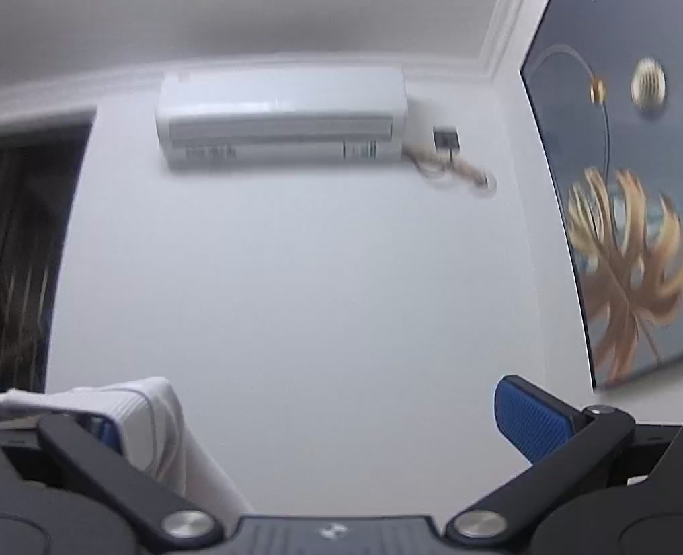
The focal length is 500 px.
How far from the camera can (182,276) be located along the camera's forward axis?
1470 millimetres

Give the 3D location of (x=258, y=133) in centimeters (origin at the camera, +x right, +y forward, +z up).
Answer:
(-26.3, 153.2, 45.6)

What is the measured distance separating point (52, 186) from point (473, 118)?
1.62 meters

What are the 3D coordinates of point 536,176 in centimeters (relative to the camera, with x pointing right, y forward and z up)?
(60.5, 145.4, 31.1)

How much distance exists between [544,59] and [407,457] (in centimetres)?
120.2

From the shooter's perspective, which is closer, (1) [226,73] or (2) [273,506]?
(2) [273,506]

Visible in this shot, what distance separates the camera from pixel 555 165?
1.27 meters

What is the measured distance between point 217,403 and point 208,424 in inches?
2.59

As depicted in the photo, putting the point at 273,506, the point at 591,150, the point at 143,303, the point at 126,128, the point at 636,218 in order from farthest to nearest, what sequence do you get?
the point at 126,128
the point at 143,303
the point at 273,506
the point at 591,150
the point at 636,218

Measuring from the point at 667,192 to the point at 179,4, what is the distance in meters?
1.54

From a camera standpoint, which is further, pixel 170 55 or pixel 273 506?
pixel 170 55

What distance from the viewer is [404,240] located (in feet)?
5.05

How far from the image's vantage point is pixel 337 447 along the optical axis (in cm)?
131.6

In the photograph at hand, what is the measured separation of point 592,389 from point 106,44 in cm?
192.2

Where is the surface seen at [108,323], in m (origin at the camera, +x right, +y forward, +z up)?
(-0.709, 1.410, -0.142)

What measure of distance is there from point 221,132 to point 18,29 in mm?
933

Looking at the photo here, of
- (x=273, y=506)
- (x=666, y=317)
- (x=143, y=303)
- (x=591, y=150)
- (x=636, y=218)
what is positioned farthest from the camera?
(x=143, y=303)

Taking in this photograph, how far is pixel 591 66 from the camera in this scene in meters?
1.03

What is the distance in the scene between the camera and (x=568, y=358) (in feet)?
4.08

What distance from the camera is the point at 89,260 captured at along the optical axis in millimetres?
1476

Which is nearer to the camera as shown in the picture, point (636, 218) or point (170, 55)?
point (636, 218)

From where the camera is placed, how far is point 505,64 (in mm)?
1665

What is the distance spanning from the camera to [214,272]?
4.852ft
